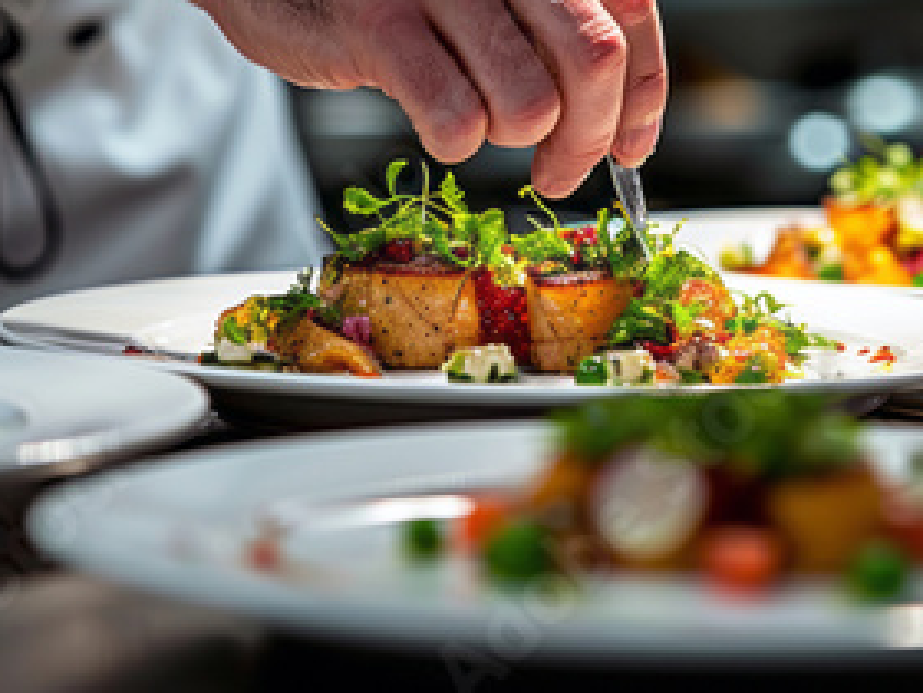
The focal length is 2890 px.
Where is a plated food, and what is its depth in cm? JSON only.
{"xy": [515, 301], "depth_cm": 83.3}
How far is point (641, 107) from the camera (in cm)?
83.3
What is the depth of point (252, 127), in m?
1.20
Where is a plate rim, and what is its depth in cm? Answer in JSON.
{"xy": [509, 391], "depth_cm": 71.0}
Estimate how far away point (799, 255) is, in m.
1.00
